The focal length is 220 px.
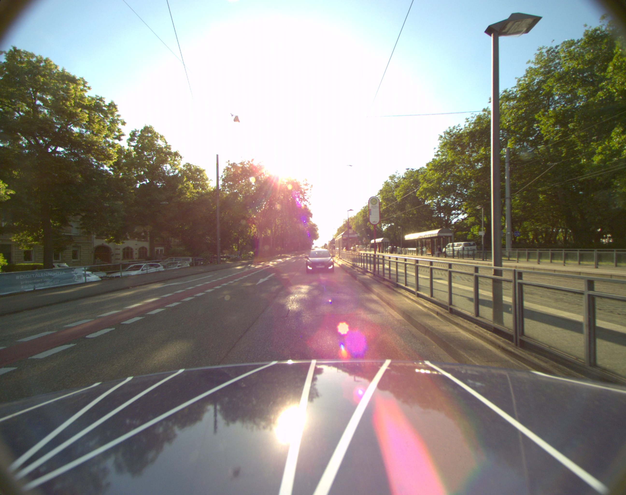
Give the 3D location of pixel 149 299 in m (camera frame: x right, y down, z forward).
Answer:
(-6.20, 1.84, 8.28)

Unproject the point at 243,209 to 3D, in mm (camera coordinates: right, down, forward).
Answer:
(-12592, -7082, 38957)

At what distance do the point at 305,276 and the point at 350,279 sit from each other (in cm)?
285

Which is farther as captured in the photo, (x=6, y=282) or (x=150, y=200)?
(x=150, y=200)

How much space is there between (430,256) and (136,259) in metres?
49.4

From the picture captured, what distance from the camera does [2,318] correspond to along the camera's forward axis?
6100 mm

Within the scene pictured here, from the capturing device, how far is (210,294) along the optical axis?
873 centimetres

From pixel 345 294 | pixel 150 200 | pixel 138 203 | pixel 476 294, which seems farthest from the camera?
pixel 138 203

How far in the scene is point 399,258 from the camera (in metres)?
29.4

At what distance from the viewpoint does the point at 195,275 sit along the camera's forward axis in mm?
15326

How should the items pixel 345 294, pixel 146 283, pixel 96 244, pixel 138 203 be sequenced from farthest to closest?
pixel 96 244, pixel 138 203, pixel 146 283, pixel 345 294

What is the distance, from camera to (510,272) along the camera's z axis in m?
12.8

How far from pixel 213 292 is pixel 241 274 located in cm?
644

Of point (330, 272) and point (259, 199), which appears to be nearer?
point (330, 272)

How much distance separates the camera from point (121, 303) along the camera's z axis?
7.66 meters

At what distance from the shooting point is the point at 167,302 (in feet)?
25.0

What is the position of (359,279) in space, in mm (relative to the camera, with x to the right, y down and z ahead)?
(2097, 1381, 10279)

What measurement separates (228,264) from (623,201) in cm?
3315

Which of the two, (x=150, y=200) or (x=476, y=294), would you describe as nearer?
(x=476, y=294)

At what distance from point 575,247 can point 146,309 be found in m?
39.9

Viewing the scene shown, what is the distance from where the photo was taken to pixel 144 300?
8.03 meters

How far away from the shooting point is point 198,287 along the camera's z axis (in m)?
10.6

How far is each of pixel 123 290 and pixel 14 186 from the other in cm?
1126
